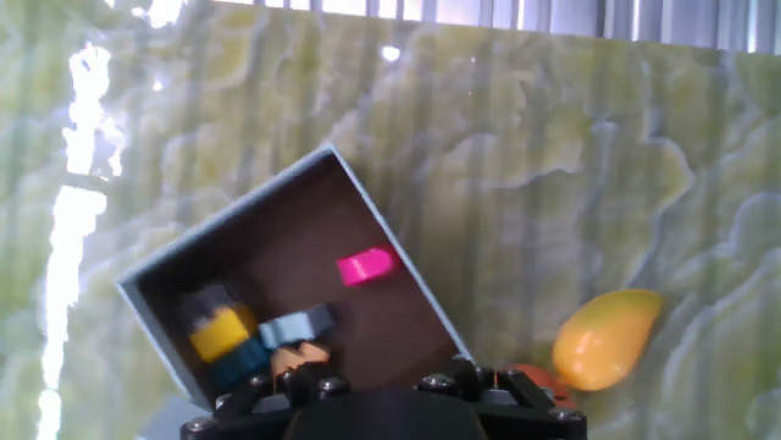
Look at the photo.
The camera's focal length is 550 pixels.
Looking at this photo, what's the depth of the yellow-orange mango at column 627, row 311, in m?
0.339 metres

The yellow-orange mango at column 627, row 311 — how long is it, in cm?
6.8 centimetres

